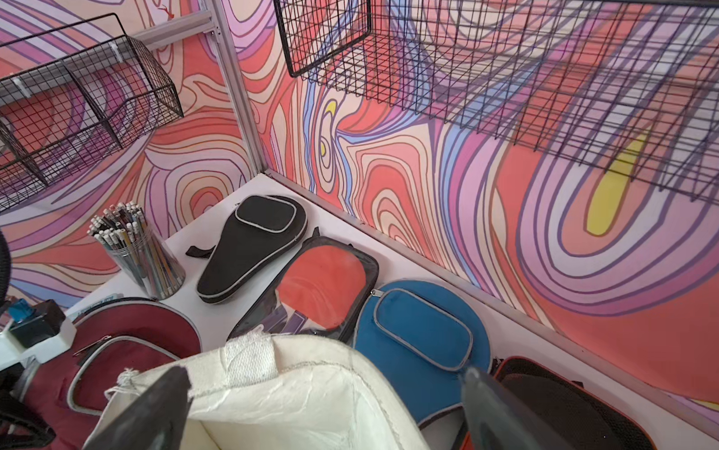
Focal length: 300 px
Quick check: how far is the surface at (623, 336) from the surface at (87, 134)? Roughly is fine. I get 94 centimeters.
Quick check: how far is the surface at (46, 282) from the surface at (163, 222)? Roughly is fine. I get 26 centimeters.
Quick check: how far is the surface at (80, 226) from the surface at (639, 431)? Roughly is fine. I get 98 centimeters.
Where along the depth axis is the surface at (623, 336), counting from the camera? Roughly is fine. The camera is 49 centimeters from the surface at (623, 336).
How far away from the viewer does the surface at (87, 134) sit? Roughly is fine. Estimated at 50 centimeters.
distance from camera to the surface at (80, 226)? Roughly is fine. Somewhere near 58 centimeters.
